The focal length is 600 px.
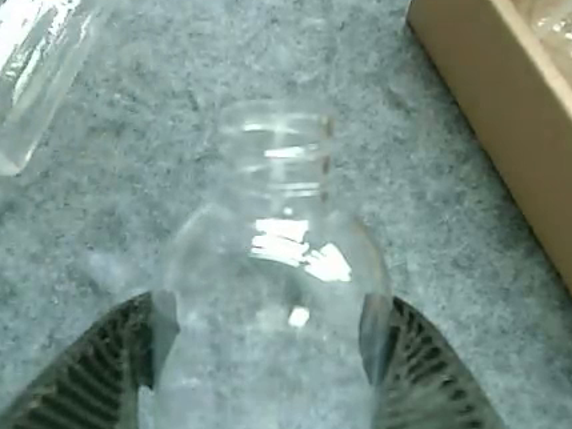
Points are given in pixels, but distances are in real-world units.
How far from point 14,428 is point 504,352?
0.432 feet

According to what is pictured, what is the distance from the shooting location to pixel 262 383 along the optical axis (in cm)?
11.0

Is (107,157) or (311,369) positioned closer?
(311,369)

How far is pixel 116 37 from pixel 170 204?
62mm

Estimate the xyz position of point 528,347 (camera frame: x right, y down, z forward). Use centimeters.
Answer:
(6.7, 3.6, 17.0)

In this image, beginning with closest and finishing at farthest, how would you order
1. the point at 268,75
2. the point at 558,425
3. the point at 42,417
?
1. the point at 42,417
2. the point at 558,425
3. the point at 268,75

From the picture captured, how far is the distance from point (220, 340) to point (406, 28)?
0.140m

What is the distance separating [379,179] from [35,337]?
10.7 centimetres

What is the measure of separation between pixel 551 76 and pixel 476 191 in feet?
0.146

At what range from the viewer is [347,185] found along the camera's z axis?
7.18 inches

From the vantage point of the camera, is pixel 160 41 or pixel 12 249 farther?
pixel 160 41

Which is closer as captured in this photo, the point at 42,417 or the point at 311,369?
the point at 42,417

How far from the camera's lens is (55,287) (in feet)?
0.534

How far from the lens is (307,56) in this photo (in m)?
0.198

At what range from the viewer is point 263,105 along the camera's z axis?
18.9 cm

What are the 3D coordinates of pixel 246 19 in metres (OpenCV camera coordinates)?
(-0.014, -0.066, 0.201)

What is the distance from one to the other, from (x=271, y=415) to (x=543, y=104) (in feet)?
0.339

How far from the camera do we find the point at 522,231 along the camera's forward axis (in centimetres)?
18.2

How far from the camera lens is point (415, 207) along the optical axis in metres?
0.182

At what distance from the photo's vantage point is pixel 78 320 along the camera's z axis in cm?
16.0

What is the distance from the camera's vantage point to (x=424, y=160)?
0.188 meters

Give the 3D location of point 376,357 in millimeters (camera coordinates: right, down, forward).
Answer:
(17, 26, 112)

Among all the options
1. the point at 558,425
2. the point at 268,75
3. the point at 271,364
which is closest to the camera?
the point at 271,364
